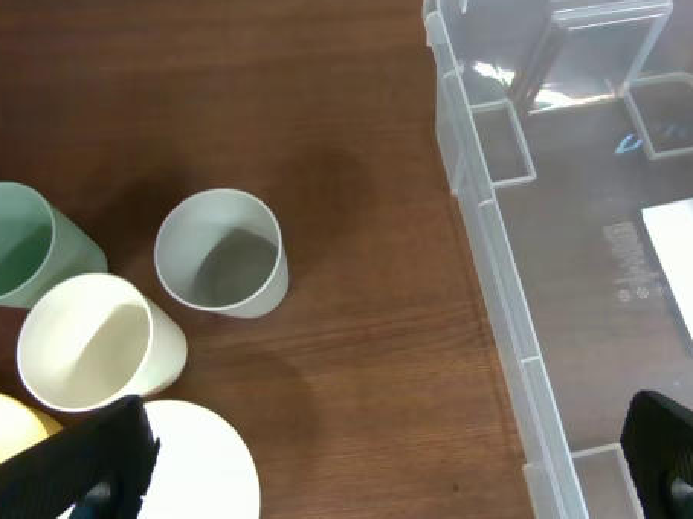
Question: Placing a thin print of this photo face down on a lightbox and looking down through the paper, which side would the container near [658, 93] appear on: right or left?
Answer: left

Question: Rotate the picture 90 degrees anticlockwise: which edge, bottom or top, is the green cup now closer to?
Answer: bottom

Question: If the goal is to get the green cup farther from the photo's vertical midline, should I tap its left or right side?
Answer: right

